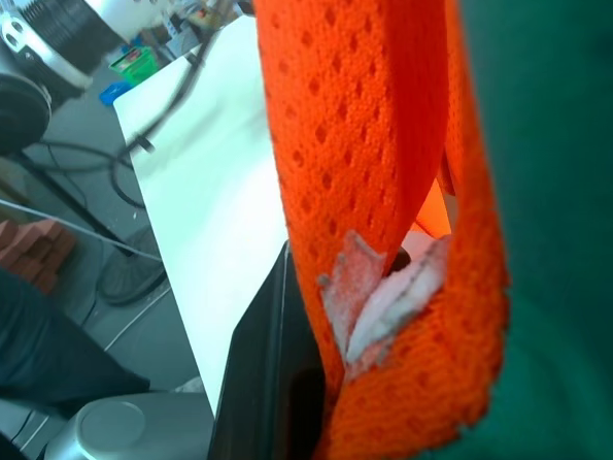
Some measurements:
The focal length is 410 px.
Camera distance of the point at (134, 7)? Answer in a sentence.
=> The point at (134, 7) appears at a camera distance of 277 mm.
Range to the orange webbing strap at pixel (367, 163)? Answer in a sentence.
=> Seen from the camera, the orange webbing strap at pixel (367, 163) lies at a depth of 58 mm.
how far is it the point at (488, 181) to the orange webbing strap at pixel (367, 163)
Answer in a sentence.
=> As the crow flies, the point at (488, 181) to the orange webbing strap at pixel (367, 163) is 17 mm.
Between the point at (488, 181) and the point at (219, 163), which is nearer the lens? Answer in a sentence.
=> Of the point at (219, 163) and the point at (488, 181), nearest the camera position is the point at (488, 181).
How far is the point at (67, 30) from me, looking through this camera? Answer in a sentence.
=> Measured from the camera, the point at (67, 30) is 269 mm away.
